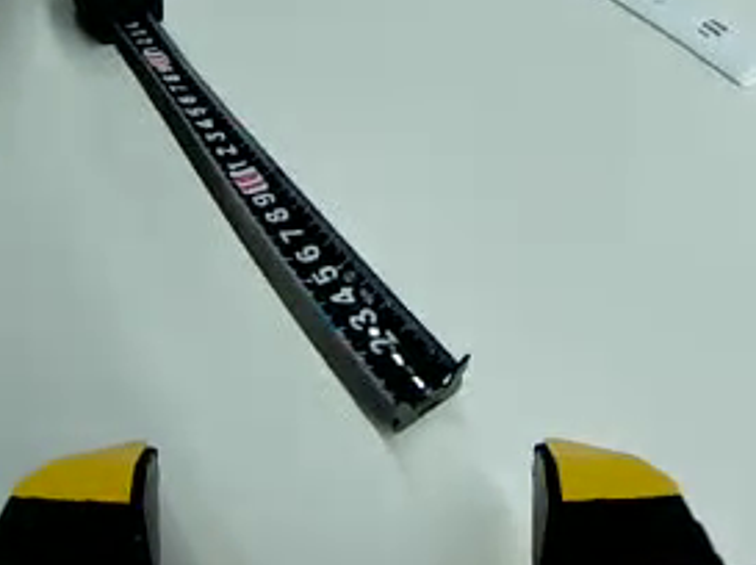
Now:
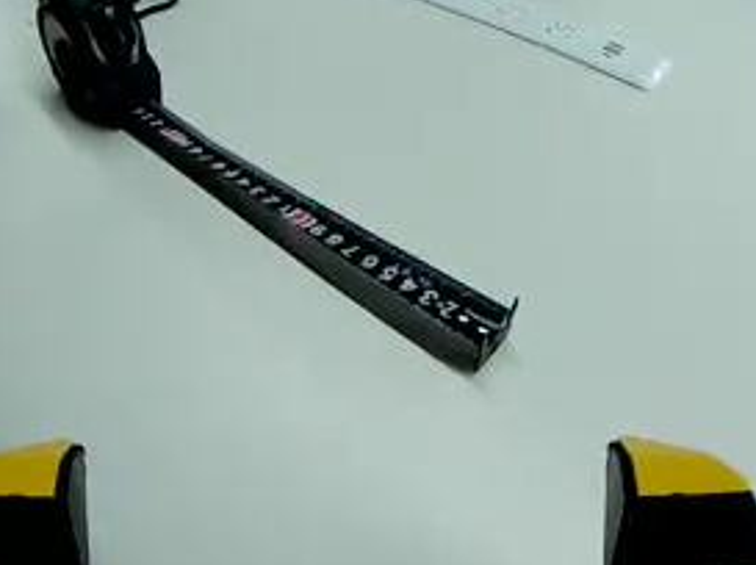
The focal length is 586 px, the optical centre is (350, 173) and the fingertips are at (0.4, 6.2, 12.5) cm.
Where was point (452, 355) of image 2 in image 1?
[374, 407]
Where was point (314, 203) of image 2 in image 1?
[270, 162]
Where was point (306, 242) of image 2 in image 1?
[244, 212]
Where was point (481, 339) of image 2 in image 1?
[410, 396]
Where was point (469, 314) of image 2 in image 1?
[406, 356]
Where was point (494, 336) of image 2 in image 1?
[431, 393]
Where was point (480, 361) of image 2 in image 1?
[404, 421]
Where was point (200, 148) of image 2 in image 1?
[179, 76]
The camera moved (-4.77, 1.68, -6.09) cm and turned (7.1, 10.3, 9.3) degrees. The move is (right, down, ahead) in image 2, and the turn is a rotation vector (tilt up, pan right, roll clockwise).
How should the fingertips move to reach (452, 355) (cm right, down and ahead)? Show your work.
Same point in image 1: (374, 407)
Lens distortion: small
With the camera's turn undone = (374, 407) rotated by (-7.1, -10.3, -9.3) degrees = (313, 498)
Shift in y = 498 − 355 = 143 px
Pixels from centre = 498 − 173 = 325 px
Depth = (focal length × move down − pixels from centre × move ahead) ÷ shift = (586 × 1.68 − 325 × (-6.09)) ÷ 143 = (984.48 − (-1979.25)) ÷ 143 = 2963.73 ÷ 143 = 20.7 cm
Right of the camera ≈ 3.8 cm
Down from the camera ≈ 6.7 cm
From the fingertips = (right, down, depth) − fingertips = (3.8, 6.7, 20.7) − (0.4, 6.2, 12.5) = (3.4, 0.5, 8.2) cm
Would closing now pinch that exact spot? no
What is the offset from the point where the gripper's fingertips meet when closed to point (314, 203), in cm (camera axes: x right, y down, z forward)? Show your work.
Same point in image 1: (270, 162)
Lens distortion: small
With the camera's turn undone = (270, 162) rotated by (-7.1, -10.3, -9.3) degrees = (163, 258)
Shift in x = 163 − 314 = -151 px
Pixels from centre = 163 − 350 = -187 px
Depth = (focal length × move right − pixels from centre × move ahead) ÷ shift = (586 × (-4.77) − (-187) × (-6.09)) ÷ (-151) = (-2795.22 − 1138.83) ÷ (-151) = -3934.05 ÷ (-151) = 26.1 cm
Right of the camera = (x − centre x) × depth ÷ focal length = (314 − 350) × 26.1 ÷ 586 = -1.6 cm
Down from the camera = (y − centre y) × depth ÷ focal length = (203 − 173) × 26.1 ÷ 586 = 1.3 cm
From the fingertips = (right, down, depth) − fingertips = (-1.6, 1.3, 26.1) − (0.4, 6.2, 12.5) = (-2.0, -4.9, 13.6) cm
Would closing now pinch that exact spot? no
